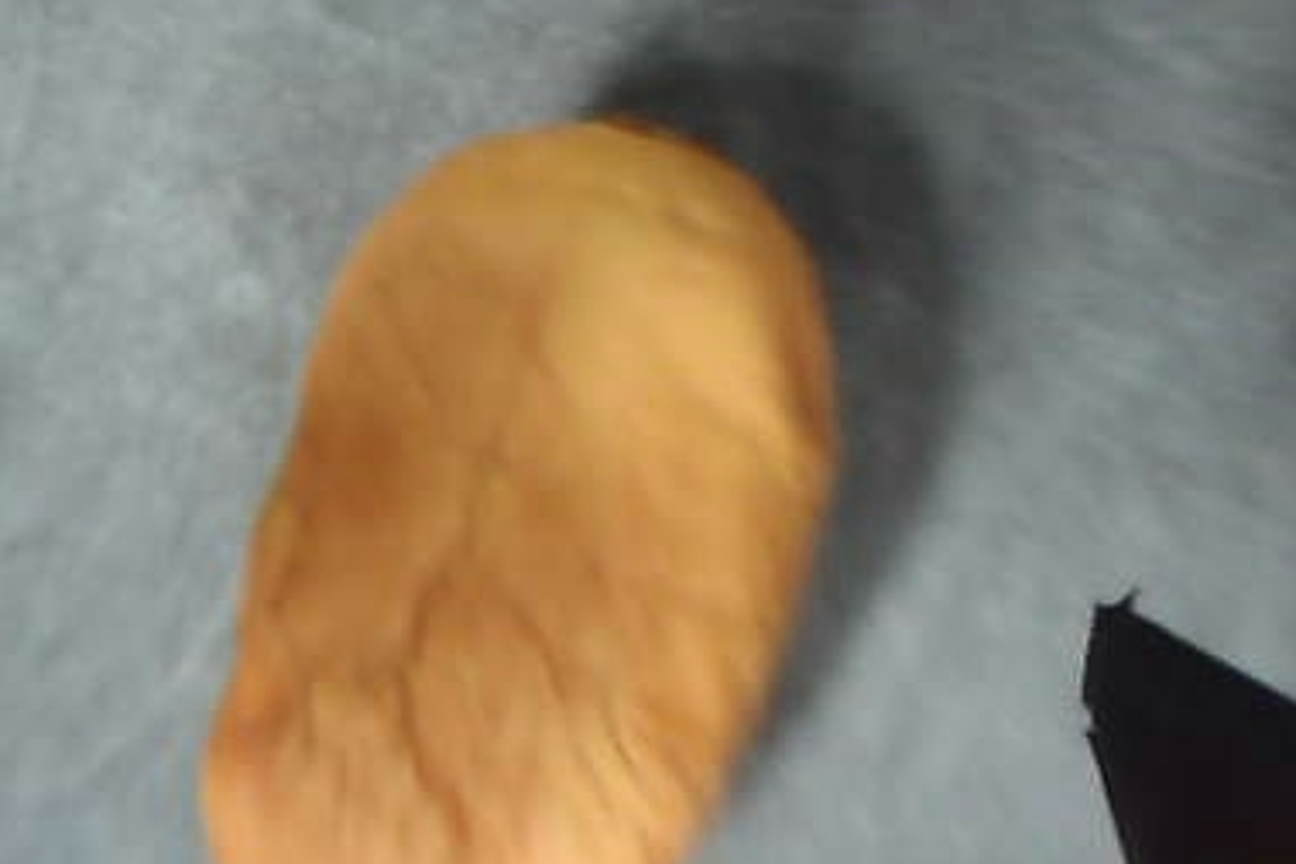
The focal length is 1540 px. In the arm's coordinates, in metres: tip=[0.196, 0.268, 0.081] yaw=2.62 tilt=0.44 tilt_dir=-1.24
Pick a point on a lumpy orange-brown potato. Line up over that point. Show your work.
Lumpy orange-brown potato: pixel (540, 522)
Spot straight below the gripper: (555, 634)
Error right in the image ≈ -0.003 m
Error up in the image ≈ 0.009 m
Image right, in the arm's axes = (cos(yaw), sin(yaw)) = (cos(2.62), sin(2.62)) = (-0.867, 0.498)
Image up, in the arm's axes = (-sin(yaw), cos(yaw)) = (-0.498, -0.867)
Move = error right × image right + error up × image up = -0.003 × (-0.867, 0.498) + 0.009 × (-0.498, -0.867) = (-0.002, -0.009) m
Goal = tip + move = (0.196, 0.268) + (-0.002, -0.009) = (0.194, 0.259) m
Length of the move = √((-0.002)² + (-0.009)²) = 0.009 m
Lined up to begin with (within 0.02 m)? 0.009 < 0.02, so yes
